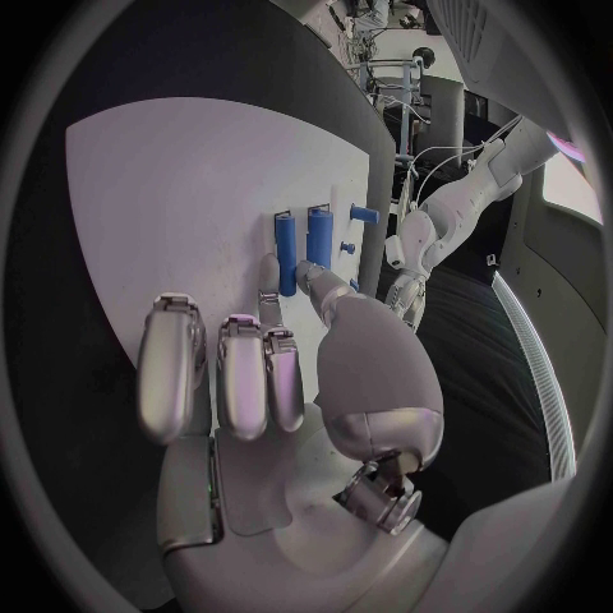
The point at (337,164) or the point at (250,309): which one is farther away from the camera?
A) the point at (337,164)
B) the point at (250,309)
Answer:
A) the point at (337,164)
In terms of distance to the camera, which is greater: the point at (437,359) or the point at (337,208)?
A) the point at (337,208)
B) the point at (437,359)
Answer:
B) the point at (437,359)
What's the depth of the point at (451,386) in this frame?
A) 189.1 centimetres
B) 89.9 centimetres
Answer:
B) 89.9 centimetres
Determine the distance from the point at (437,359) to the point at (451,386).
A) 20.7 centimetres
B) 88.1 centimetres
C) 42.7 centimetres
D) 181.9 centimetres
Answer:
A) 20.7 centimetres
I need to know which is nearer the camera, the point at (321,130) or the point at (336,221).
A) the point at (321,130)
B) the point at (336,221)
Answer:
A) the point at (321,130)
